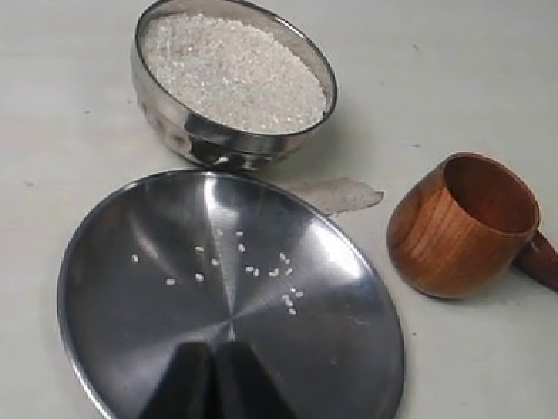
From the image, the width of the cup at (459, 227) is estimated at 9.7 cm.
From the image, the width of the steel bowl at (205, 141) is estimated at 13.9 cm.
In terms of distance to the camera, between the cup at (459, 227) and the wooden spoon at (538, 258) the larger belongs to the wooden spoon.
